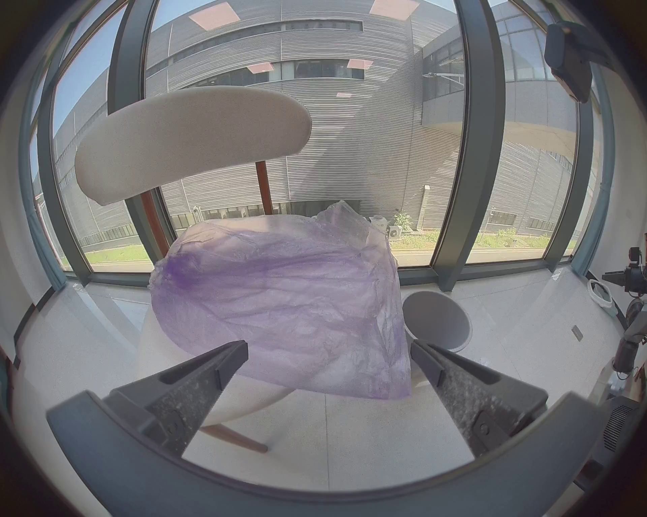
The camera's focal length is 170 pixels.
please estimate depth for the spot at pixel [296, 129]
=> Somewhere near 32.8 cm.
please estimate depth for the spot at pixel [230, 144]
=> Somewhere near 31.9 cm.
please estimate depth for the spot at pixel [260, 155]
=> Somewhere near 36.1 cm.
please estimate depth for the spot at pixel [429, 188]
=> Somewhere near 69.8 cm.
